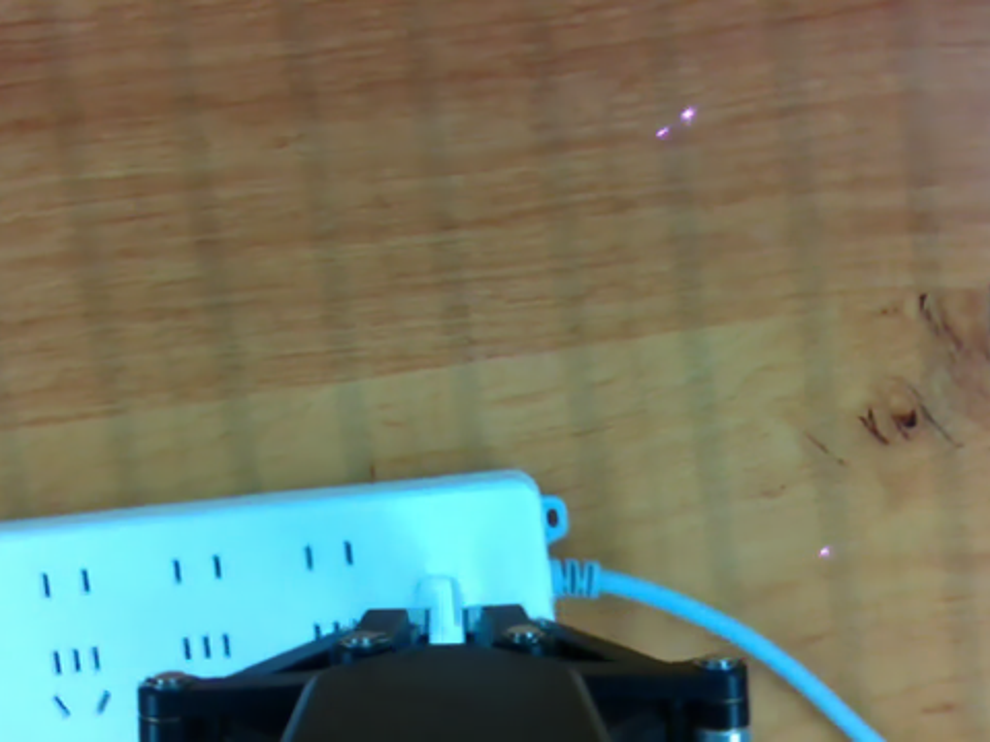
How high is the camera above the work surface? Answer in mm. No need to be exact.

315

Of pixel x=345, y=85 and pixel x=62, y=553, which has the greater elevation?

pixel x=62, y=553

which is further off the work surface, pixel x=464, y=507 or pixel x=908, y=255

pixel x=464, y=507

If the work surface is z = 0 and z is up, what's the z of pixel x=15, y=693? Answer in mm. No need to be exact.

30

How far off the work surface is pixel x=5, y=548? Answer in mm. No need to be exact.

28

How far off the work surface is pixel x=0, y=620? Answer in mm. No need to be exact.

29

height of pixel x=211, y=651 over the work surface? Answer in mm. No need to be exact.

29

